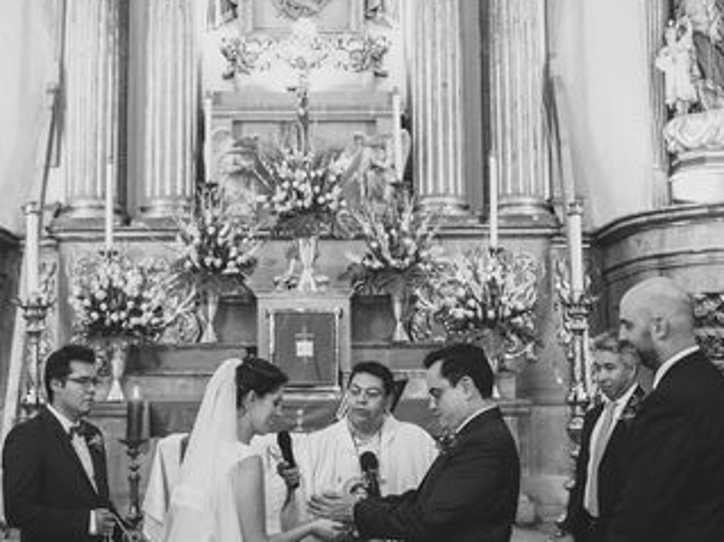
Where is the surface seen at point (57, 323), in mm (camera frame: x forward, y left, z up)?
(12468, 3009, -516)

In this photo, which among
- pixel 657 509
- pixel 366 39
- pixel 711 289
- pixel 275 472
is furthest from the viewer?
pixel 366 39

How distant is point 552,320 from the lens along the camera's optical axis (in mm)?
12525

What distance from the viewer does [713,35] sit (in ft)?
40.5

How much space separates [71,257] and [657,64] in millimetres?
6121

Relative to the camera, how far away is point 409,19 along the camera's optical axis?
14.1m

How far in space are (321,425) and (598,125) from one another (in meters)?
5.12

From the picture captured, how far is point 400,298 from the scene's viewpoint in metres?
12.3

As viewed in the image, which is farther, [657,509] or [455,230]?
[455,230]

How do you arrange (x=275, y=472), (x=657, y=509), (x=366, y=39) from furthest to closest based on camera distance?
(x=366, y=39)
(x=275, y=472)
(x=657, y=509)

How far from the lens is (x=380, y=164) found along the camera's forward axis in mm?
13502

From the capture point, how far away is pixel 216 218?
12266mm

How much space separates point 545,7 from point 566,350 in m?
4.57

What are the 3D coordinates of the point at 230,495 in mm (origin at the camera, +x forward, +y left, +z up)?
(4477, 466, -794)

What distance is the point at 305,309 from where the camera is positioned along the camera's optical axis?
11378 mm

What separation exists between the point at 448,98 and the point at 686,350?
31.6 feet

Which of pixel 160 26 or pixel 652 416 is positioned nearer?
pixel 652 416

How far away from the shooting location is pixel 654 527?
3.86m

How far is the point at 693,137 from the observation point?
12.2 m

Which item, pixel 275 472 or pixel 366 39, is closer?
pixel 275 472

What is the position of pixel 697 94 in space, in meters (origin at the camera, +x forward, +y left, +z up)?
(12.32, -3.21, 1.69)

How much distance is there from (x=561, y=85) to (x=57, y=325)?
5833 millimetres

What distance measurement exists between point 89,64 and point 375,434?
8.15m
